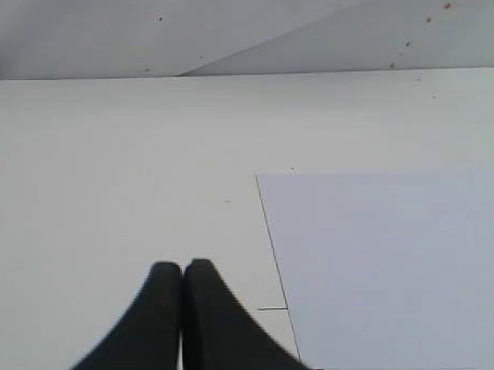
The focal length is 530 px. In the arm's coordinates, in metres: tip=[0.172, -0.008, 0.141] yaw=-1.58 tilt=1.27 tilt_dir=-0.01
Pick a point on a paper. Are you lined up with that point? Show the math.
Paper: pixel (395, 267)
Where the gripper would land if lowered straight down: below the image
Gap right in the image ≈ 0.157 m
Gap up in the image ≈ 0.194 m
Image right, in the arm's axes = (cos(yaw), sin(yaw)) = (cos(-1.58), sin(-1.58)) = (-0.009, -1.000)
Image up, in the arm's axes = (-sin(yaw), cos(yaw)) = (1.000, -0.009)
Move = gap right × image right + gap up × image up = 0.157 × (-0.009, -1.000) + 0.194 × (1.000, -0.009) = (0.193, -0.159) m
Target = tip + move = (0.172, -0.008) + (0.193, -0.159) = (0.365, -0.167) m
Distance to move = √(0.193² + (-0.159)²) = 0.250 m
Lined up (within 0.02 m)? 0.250 ≥ 0.02, so no
